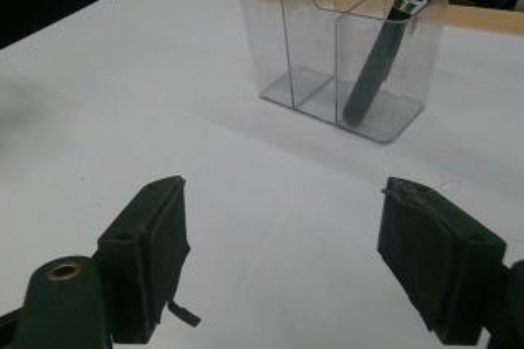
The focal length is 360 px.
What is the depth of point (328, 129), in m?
0.272
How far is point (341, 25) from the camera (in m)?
0.211
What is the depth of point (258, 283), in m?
0.197
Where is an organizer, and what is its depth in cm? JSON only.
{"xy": [344, 50], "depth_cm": 22.0}
